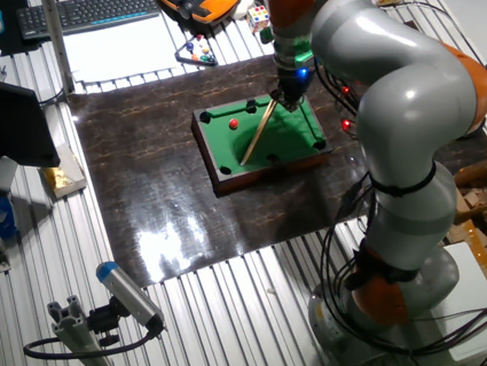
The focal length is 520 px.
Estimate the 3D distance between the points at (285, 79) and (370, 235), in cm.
44.3
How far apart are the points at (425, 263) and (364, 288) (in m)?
0.117
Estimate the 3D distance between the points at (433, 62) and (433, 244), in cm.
31.3
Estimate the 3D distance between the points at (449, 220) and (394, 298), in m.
0.173
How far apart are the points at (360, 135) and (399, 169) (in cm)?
7.7
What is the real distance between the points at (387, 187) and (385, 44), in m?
0.234
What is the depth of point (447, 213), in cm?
86.3
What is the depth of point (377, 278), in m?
0.936
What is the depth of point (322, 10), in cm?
91.7
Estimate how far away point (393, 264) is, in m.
0.914
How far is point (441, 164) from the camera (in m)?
0.857
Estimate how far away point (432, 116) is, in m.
0.748
